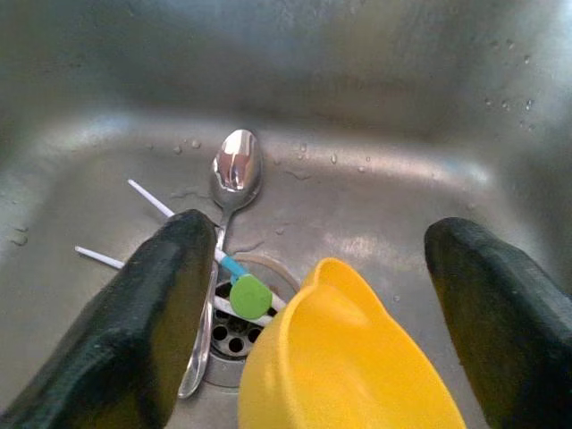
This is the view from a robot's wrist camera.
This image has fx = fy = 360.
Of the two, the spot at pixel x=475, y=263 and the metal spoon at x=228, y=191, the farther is the metal spoon at x=228, y=191.
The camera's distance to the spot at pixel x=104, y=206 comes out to 255 millimetres.
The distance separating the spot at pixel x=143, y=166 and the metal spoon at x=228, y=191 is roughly 69 millimetres.
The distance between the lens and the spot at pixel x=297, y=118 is 260 millimetres.
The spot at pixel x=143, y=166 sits 273 millimetres from the camera.
